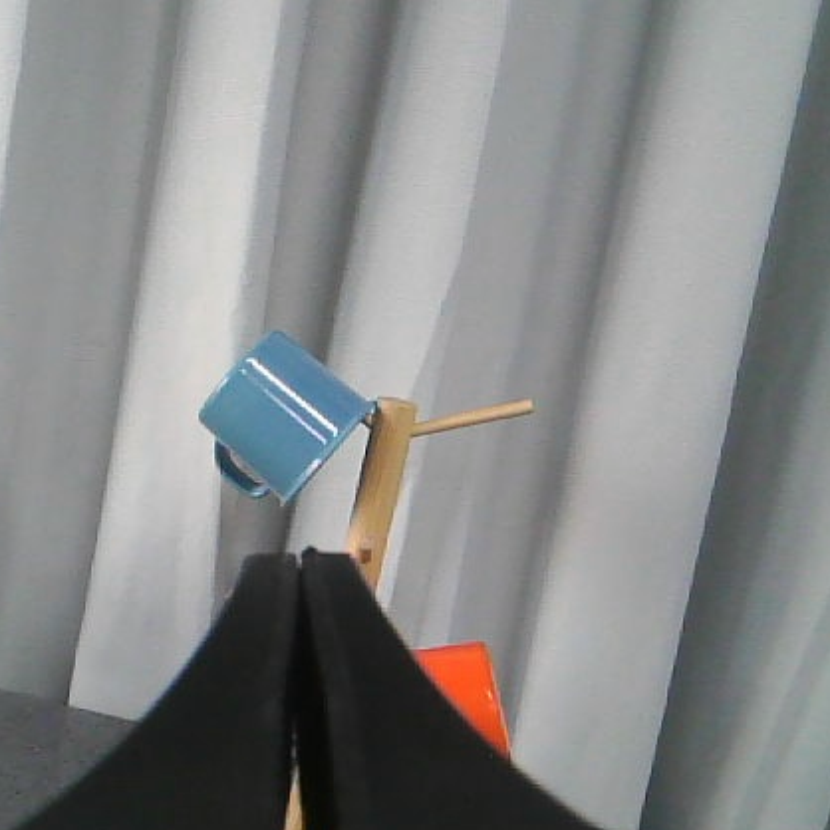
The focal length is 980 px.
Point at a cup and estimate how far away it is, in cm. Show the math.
Position in the image: (282, 412)
Endpoints: (227, 373), (324, 462)
Apparent size = √((324 - 227)² + (462 - 373)²) = 132 px
Real size ≈ 6.8 cm
Distance = focal length · real size / apparent size = 980 · 6.8 / 132 = 50.5 cm
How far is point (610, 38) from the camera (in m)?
0.621
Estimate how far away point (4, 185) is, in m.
0.621
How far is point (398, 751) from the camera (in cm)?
7.3
